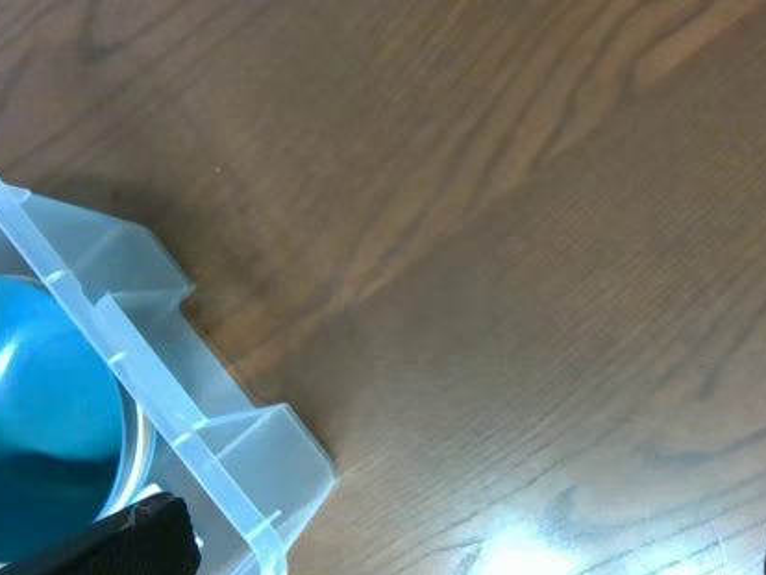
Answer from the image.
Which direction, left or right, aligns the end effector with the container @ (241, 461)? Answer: Left.
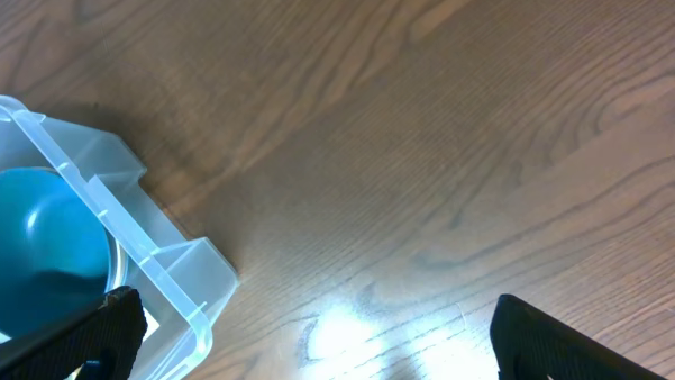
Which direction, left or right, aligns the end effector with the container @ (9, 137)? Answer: Left.
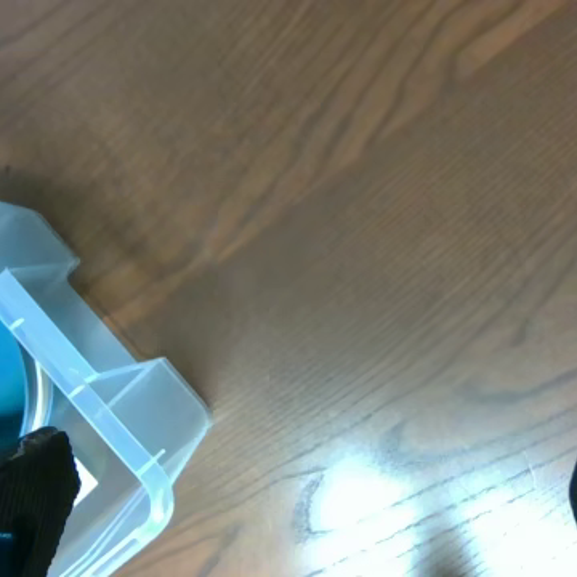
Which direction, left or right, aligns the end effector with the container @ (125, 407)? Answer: Left.
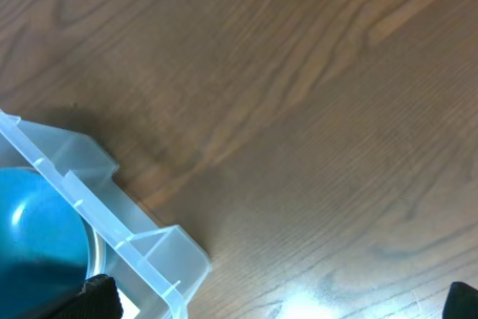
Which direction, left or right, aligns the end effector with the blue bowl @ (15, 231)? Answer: Left.
